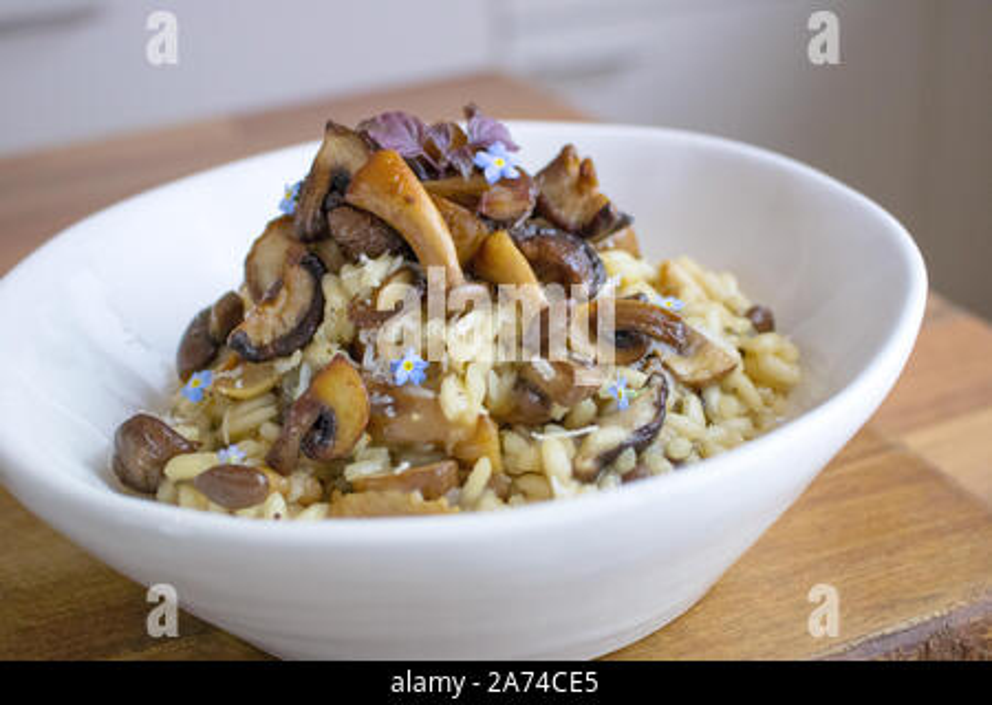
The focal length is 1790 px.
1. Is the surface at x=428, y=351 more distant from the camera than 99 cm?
no
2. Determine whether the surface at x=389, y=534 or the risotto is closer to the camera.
surface at x=389, y=534
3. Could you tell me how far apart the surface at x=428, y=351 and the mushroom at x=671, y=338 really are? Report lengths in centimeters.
6.3
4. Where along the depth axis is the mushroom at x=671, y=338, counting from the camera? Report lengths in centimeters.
44.1
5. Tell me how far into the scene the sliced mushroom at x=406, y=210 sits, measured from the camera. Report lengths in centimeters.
42.9
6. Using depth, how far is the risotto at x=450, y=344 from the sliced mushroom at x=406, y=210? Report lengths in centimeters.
3.7
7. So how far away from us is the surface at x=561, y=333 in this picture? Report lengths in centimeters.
42.6
